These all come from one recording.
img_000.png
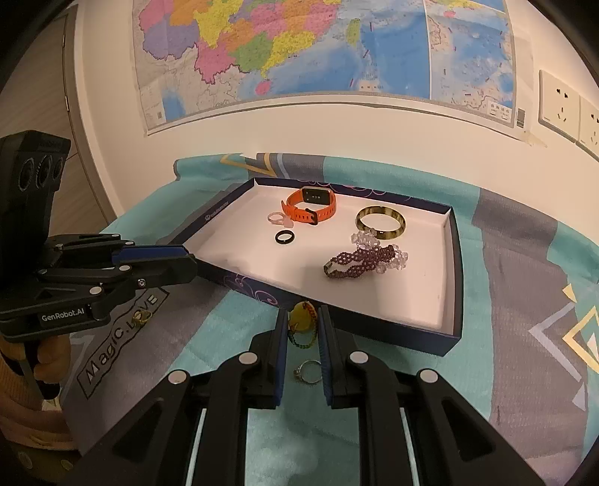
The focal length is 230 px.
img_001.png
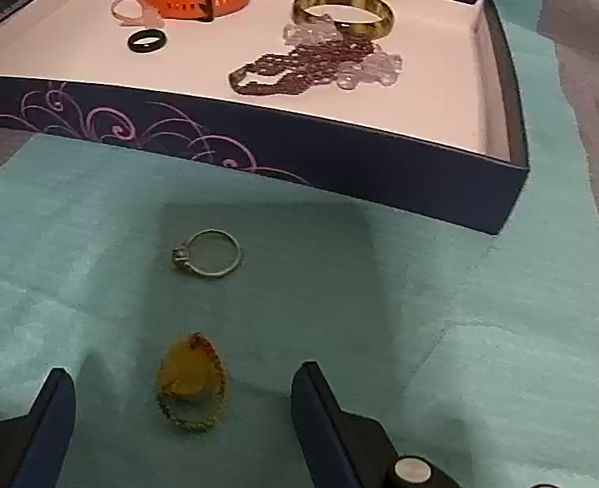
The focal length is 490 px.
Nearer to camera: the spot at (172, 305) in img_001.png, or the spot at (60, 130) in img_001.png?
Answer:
The spot at (172, 305) in img_001.png and the spot at (60, 130) in img_001.png differ in depth, and the closer of them is the spot at (172, 305) in img_001.png.
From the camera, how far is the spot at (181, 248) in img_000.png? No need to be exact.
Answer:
The camera is separated from the spot at (181, 248) in img_000.png by 6 inches.
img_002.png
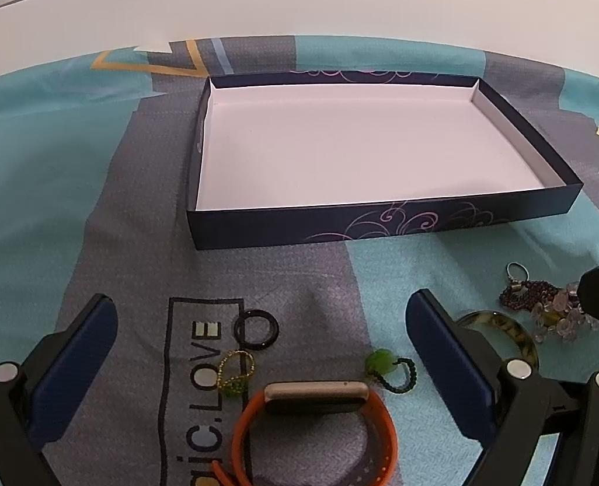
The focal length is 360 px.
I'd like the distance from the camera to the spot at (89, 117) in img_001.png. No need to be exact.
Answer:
The spot at (89, 117) in img_001.png appears at a camera distance of 7 inches.
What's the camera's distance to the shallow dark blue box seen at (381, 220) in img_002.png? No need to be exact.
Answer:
Looking through the camera, the shallow dark blue box seen at (381, 220) in img_002.png is about 8 inches away.
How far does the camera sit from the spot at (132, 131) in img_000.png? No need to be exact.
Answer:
The distance from the camera to the spot at (132, 131) in img_000.png is 23 inches.
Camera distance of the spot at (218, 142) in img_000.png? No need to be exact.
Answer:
The spot at (218, 142) in img_000.png has a depth from the camera of 18 inches.
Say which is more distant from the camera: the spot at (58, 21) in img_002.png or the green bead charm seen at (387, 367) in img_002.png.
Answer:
Comparing the spot at (58, 21) in img_002.png with the green bead charm seen at (387, 367) in img_002.png, the object at greater depth is the spot at (58, 21) in img_002.png.
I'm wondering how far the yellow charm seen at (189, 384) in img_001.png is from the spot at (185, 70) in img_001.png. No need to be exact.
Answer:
The real-world distance between the spot at (185, 70) in img_001.png and the yellow charm seen at (189, 384) in img_001.png is approximately 7 inches.
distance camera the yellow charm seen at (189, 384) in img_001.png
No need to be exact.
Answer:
The camera is separated from the yellow charm seen at (189, 384) in img_001.png by 5 inches.
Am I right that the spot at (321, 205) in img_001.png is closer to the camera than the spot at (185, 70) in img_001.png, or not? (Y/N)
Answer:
Y
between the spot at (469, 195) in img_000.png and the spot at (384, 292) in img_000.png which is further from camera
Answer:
Comparing how far the spot at (469, 195) in img_000.png and the spot at (384, 292) in img_000.png are from the camera, the farther is the spot at (469, 195) in img_000.png.
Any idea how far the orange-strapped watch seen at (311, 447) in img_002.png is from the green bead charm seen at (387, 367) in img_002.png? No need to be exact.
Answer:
The orange-strapped watch seen at (311, 447) in img_002.png and the green bead charm seen at (387, 367) in img_002.png sit about 2 inches from each other.
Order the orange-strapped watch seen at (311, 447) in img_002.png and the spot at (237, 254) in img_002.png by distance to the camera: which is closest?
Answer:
Comparing the orange-strapped watch seen at (311, 447) in img_002.png with the spot at (237, 254) in img_002.png, the nearer to the camera is the orange-strapped watch seen at (311, 447) in img_002.png.
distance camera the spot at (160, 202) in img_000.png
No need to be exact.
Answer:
The spot at (160, 202) in img_000.png sits 16 inches from the camera.
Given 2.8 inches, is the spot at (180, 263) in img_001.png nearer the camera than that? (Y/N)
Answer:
N
